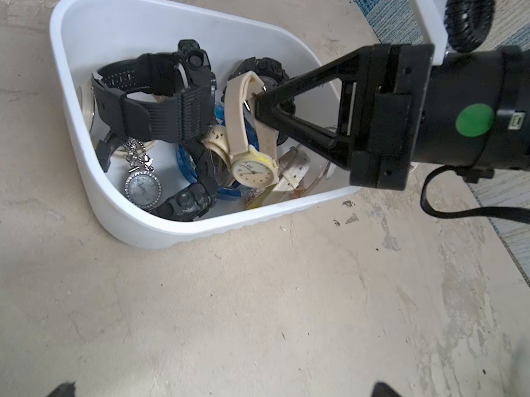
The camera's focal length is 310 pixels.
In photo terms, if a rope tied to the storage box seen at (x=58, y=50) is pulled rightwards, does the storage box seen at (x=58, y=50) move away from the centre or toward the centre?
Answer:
toward the centre
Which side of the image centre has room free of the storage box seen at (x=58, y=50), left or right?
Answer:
right
